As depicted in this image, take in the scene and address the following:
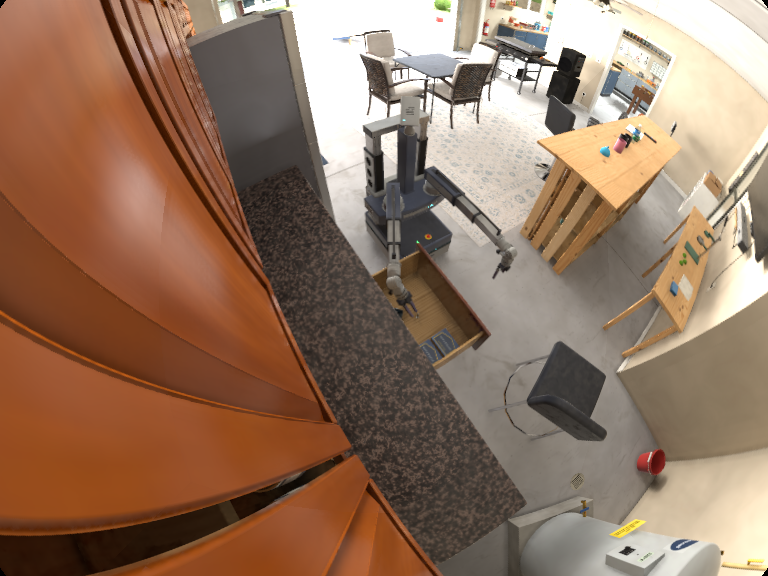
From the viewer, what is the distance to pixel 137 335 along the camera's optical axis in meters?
0.09

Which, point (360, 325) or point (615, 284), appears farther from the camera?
point (615, 284)

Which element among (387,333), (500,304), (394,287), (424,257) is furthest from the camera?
(500,304)

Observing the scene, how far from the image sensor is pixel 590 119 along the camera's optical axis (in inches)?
101.95

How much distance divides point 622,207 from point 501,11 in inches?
284.74

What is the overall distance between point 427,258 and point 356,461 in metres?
1.27

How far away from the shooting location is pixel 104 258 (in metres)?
0.08

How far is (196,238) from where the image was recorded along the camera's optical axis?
9.03 inches

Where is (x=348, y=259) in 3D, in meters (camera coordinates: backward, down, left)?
(-1.276, -0.128, 0.159)

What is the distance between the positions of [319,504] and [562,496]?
2.26 m

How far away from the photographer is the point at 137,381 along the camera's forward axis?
0.243 feet

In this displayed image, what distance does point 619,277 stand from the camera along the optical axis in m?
2.22

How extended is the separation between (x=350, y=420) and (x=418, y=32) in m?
10.33

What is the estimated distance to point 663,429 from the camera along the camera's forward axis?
1349mm

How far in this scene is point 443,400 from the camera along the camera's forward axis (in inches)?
38.58

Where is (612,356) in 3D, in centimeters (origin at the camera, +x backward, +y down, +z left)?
(-186.3, 58.8, -196.1)

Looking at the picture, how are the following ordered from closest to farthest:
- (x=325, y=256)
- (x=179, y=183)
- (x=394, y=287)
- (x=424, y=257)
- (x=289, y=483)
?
(x=179, y=183), (x=289, y=483), (x=325, y=256), (x=394, y=287), (x=424, y=257)

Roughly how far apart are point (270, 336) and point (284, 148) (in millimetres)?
1566

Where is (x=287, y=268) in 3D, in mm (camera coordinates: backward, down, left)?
(-1263, -89, 443)

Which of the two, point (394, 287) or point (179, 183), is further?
point (394, 287)

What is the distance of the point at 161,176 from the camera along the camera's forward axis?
7.18 inches

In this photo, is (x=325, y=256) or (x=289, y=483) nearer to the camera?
(x=289, y=483)

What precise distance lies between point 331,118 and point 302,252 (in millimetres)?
3157
